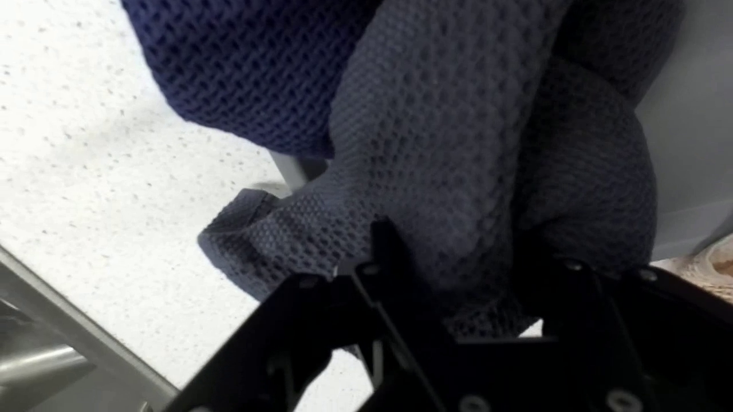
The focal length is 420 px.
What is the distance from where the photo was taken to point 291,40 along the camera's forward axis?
0.13m

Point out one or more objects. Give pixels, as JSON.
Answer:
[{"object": "bunched dark gray textured cloth", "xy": [434, 142]}]

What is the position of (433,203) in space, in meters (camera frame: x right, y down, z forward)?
(0.020, 0.001, 0.131)

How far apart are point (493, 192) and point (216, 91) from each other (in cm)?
9.2

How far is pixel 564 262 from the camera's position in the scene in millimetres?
119

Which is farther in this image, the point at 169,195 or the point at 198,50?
the point at 169,195

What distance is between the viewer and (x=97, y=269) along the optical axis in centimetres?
28.8

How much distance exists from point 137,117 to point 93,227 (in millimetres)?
93

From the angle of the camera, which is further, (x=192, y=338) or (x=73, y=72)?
(x=192, y=338)

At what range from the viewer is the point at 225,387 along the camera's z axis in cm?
8.2

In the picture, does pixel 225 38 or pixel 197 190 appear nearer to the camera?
pixel 225 38

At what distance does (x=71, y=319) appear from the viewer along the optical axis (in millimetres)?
322

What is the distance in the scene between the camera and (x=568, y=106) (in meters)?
0.14

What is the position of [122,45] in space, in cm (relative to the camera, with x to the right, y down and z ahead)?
(-11.6, -7.3, 19.6)

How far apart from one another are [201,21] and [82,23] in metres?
0.11

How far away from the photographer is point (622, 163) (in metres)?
0.13

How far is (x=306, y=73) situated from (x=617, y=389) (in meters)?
0.12

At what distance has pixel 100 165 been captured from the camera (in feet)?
0.78
